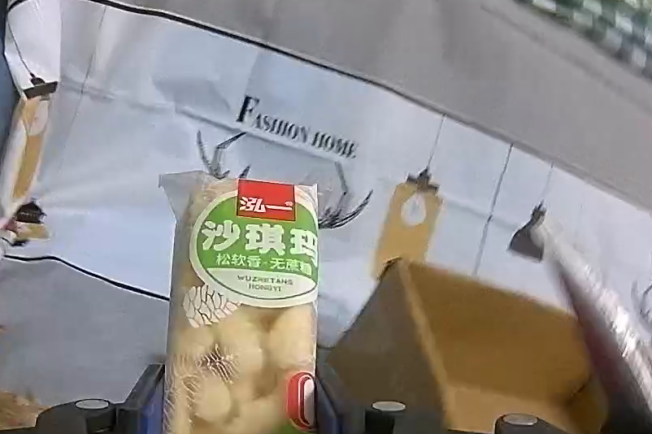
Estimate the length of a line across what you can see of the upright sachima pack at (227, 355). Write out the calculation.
True span ≈ 3.6 cm
Edge pixels: (166, 353), (315, 360)
Span in pixels = √((315 − 166)² + (360 − 353)²) = 149 px
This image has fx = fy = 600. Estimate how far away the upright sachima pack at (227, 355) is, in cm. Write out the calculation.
Depth = focal length × true span / span in pixels = 600 × 3.6 / 149 = 14.5 cm
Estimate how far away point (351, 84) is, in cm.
61.6
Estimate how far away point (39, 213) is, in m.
0.553
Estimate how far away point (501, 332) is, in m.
0.481
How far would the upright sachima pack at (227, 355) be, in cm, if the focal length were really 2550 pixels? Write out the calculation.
Depth = focal length × true span / span in pixels = 2550 × 3.6 / 149 = 61.6 cm
